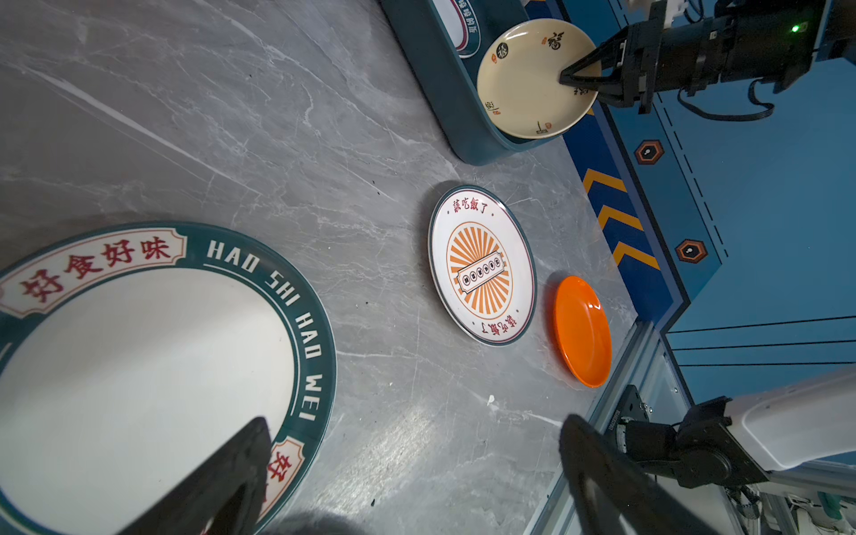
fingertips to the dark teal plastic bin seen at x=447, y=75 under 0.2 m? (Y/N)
N.
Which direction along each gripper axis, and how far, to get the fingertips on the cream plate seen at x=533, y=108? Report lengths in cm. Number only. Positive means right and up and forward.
[15.4, 8.0, 38.2]
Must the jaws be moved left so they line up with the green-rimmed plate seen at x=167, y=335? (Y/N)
Y.
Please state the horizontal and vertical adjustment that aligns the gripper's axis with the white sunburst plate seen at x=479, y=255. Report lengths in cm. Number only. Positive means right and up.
[7.5, -7.0]
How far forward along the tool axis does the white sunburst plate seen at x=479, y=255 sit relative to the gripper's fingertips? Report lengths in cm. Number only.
27.0
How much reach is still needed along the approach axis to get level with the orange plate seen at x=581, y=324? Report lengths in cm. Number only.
31.2
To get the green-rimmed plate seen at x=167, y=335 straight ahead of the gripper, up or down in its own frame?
down
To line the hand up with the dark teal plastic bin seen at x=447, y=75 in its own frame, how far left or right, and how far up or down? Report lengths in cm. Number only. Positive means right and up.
[3.3, 11.2]
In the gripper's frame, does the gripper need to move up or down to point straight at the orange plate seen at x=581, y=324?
down
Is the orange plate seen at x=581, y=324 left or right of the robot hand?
right
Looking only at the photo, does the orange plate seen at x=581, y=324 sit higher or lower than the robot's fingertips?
Higher.
